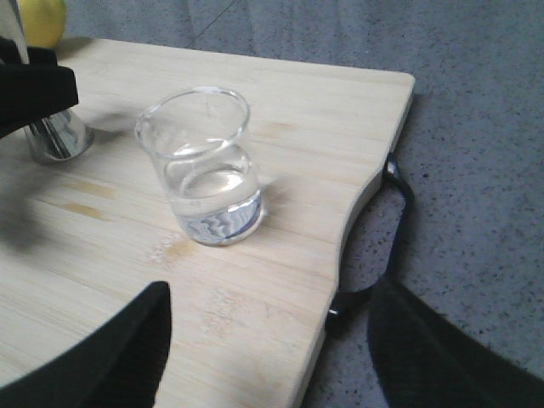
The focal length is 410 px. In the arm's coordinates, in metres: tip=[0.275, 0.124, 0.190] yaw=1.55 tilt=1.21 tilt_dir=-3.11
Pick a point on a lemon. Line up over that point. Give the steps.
Lemon: pixel (42, 16)
Going straight down, the gripper lands at: (297, 386)
Offset right in the image ≈ -0.186 m
Offset up in the image ≈ 0.291 m
Image right, in the arm's axes = (cos(yaw), sin(yaw)) = (cos(1.55), sin(1.55)) = (0.021, 1.000)
Image up, in the arm's axes = (-sin(yaw), cos(yaw)) = (-1.000, 0.021)
Move = offset right × image right + offset up × image up = -0.186 × (0.021, 1.000) + 0.291 × (-1.000, 0.021) = (-0.295, -0.180) m
Goal = tip + move = (0.275, 0.124) + (-0.295, -0.180) = (-0.020, -0.056) m
Length of the move = √((-0.295)² + (-0.180)²) = 0.346 m
Lined up to begin with (within 0.02 m)? 0.346 ≥ 0.02, so no
